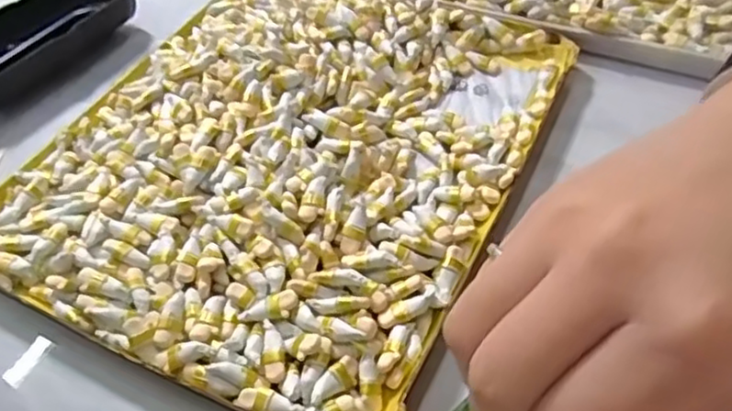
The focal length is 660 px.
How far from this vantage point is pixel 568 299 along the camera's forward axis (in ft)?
0.489

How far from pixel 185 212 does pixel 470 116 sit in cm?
13.9

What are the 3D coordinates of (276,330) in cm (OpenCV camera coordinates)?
(-3.1, 4.4, 23.0)

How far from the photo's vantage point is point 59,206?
27.2 centimetres

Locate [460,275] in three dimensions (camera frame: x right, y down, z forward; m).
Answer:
(0.034, 0.026, 0.244)

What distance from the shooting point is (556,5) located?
0.354 meters

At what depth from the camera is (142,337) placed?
229 mm

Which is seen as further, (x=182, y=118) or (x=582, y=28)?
(x=582, y=28)

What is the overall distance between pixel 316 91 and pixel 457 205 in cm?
8.9

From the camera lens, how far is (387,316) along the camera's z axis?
0.765 feet

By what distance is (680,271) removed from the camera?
0.139 m

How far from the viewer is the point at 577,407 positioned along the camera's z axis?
145 millimetres

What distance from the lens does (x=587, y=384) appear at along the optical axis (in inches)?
5.68

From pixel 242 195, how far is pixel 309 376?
0.081m

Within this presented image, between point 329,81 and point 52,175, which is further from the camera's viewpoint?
point 329,81

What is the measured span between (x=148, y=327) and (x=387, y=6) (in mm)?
205

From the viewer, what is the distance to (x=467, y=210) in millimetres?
272

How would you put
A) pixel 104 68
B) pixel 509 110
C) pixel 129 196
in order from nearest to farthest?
pixel 129 196 → pixel 509 110 → pixel 104 68

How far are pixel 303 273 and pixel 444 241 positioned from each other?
0.056 metres

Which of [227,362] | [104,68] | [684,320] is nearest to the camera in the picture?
[684,320]

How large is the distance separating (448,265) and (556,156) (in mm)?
92

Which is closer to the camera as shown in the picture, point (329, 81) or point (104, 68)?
point (329, 81)

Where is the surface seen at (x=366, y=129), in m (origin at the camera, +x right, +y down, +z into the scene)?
(0.000, -0.033, 0.292)
